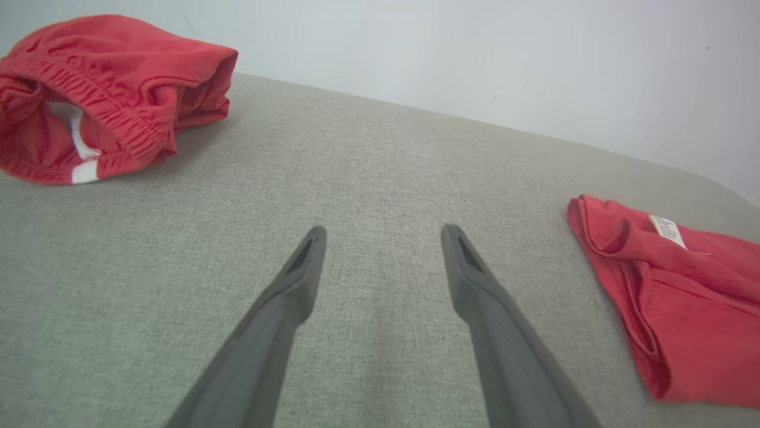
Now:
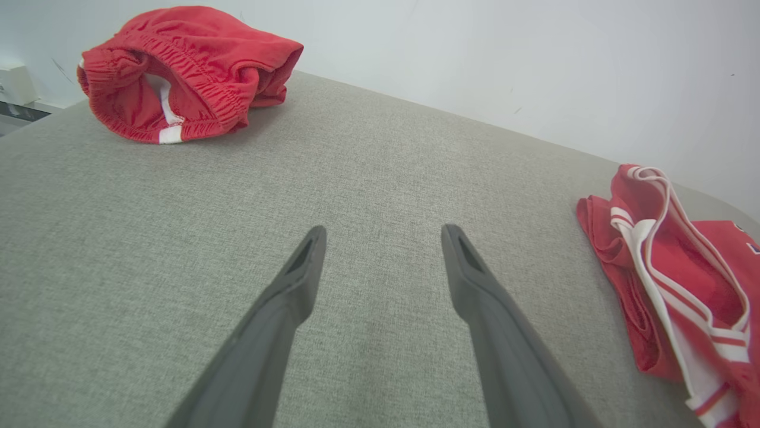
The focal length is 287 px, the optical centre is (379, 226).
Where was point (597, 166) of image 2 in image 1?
[581, 155]
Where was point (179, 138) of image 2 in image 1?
[95, 176]
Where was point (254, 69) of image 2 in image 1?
[170, 87]
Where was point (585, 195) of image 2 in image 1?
[573, 194]
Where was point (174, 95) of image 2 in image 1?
[86, 124]
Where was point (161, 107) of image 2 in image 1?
[72, 140]
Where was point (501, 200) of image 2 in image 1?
[481, 211]
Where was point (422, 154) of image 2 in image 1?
[389, 164]
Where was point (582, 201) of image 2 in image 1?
[573, 202]
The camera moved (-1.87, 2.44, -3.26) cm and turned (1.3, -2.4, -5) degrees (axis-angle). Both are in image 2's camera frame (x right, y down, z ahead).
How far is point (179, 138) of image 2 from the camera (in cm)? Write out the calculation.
In image 1: (95, 176)
Lens distortion: too large to triangulate
Depth ≈ 22.4 cm
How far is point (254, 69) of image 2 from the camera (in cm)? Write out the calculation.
In image 1: (170, 87)
Lens distortion: too large to triangulate
Depth ≈ 20.3 cm
